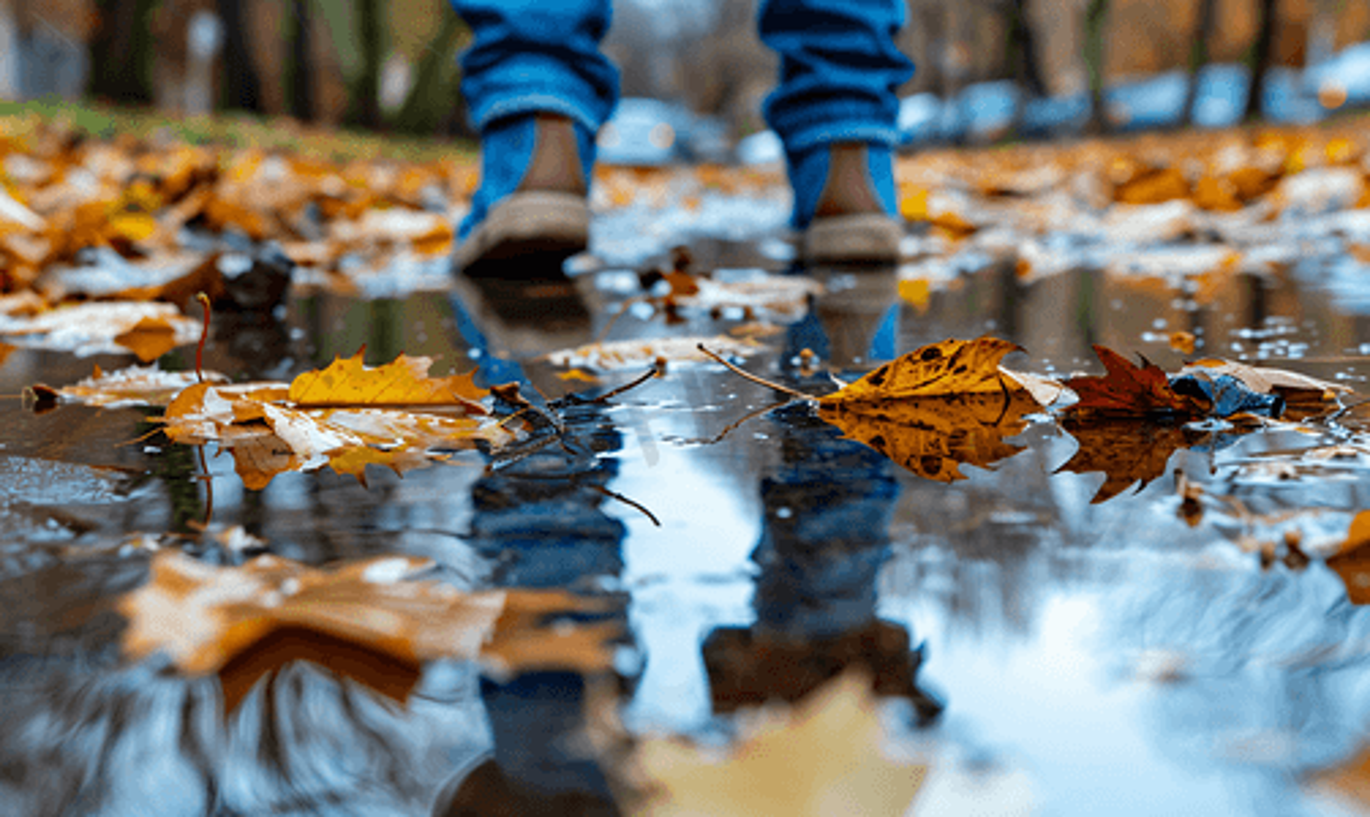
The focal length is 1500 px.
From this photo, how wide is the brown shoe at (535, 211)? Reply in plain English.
The real width of the brown shoe at (535, 211) is roughly 10.1 cm.
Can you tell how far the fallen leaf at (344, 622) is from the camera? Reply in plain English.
Along the camera's viewing axis, the fallen leaf at (344, 622) is 46.1 cm out.
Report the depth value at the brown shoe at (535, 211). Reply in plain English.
From the lens, the brown shoe at (535, 211) is about 113.0 cm away.
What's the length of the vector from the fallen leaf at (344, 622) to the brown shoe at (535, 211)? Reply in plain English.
The actual distance between the fallen leaf at (344, 622) and the brown shoe at (535, 211) is close to 70.3 cm.
